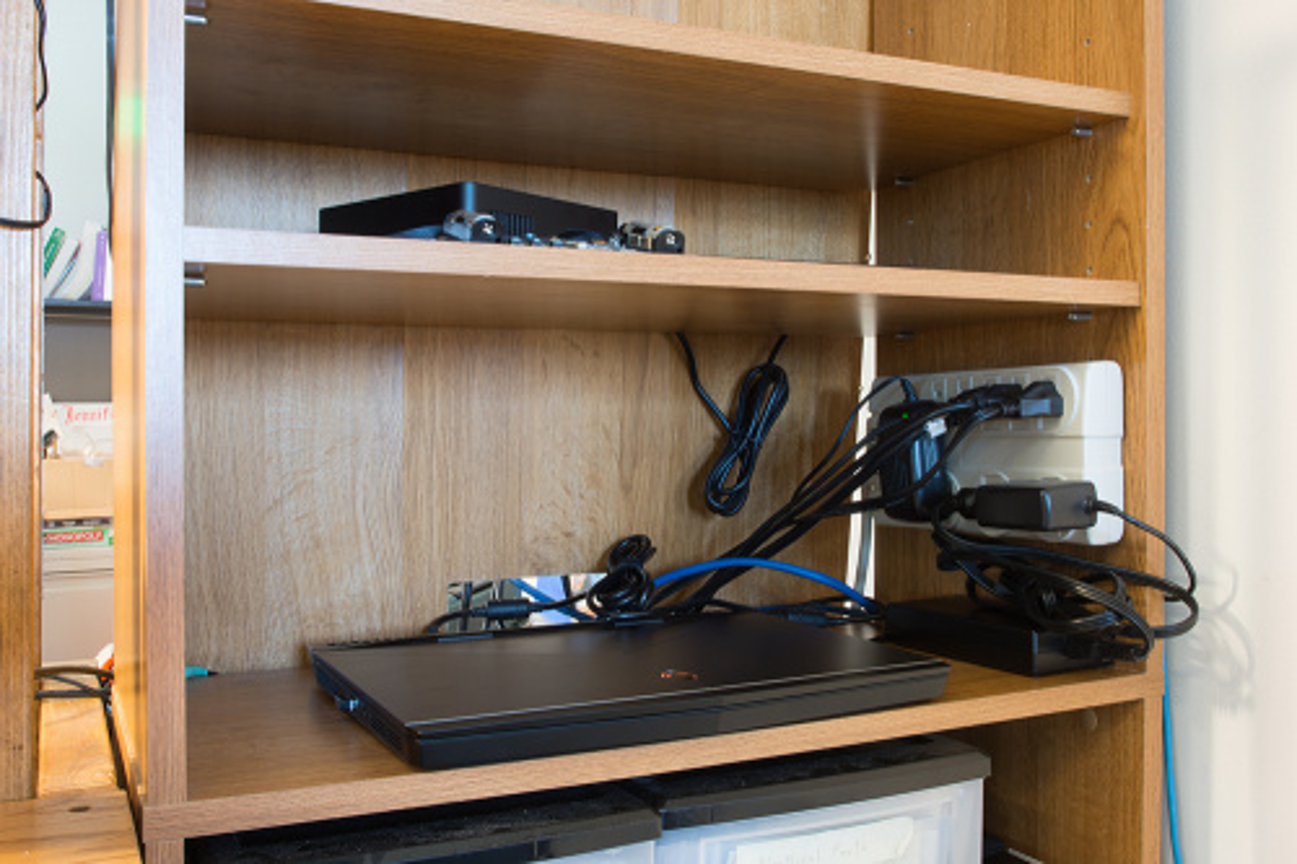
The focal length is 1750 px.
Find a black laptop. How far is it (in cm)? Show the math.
Location: (613, 686)
Edges: (328, 691), (945, 665)
Apparent size = sqrt((945 - 328)^2 + (691 - 665)^2) = 618 px
Actual size ≈ 37.2 cm
Depth = focal length * actual size / apparent size = 1750 * 37.2 / 618 = 105.3 cm
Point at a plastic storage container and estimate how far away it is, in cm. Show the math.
Location: (463, 834)
Edges: (188, 849), (660, 823)
Apparent size = sqrt((660 - 188)^2 + (849 - 823)^2) = 473 px
Actual size ≈ 26.6 cm
Depth = focal length * actual size / apparent size = 1750 * 26.6 / 473 = 98.4 cm
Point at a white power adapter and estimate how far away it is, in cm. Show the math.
Location: (1033, 439)
Edges: (870, 424), (1119, 447)
Apparent size = sqrt((1119 - 870)^2 + (447 - 424)^2) = 250 px
Actual size ≈ 17.3 cm
Depth = focal length * actual size / apparent size = 1750 * 17.3 / 250 = 121.1 cm
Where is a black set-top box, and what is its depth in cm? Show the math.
Location: (468, 201)
Edges: (320, 214), (616, 214)
Apparent size = 616 - 320 = 296 px
Actual size ≈ 18.7 cm
Depth = focal length * actual size / apparent size = 1750 * 18.7 / 296 = 110.6 cm
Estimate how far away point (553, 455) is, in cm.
136.0
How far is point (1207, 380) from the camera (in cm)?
122.1
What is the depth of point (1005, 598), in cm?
123.9
